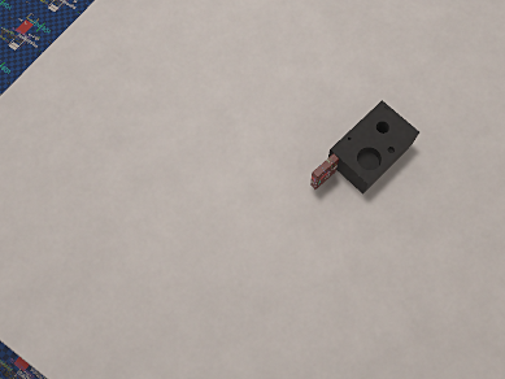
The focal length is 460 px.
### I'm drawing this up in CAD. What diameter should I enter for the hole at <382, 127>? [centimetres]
2.4 cm

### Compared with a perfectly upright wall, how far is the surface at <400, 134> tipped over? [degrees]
90 deg

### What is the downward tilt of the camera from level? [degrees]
73 deg

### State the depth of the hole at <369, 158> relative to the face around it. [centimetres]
2.3 cm

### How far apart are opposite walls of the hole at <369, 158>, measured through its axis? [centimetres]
4.4 cm

